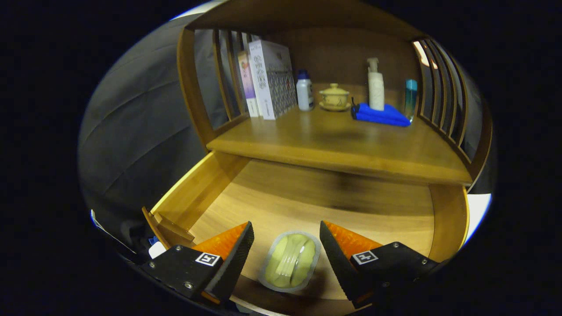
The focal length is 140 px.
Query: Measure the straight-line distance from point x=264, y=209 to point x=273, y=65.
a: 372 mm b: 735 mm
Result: a
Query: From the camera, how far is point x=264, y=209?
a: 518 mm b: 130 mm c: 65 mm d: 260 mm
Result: d
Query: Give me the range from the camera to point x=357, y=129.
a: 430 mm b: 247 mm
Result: b
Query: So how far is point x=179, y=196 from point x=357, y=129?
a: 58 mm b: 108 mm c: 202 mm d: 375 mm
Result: d
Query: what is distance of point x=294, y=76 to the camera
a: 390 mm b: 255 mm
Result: a
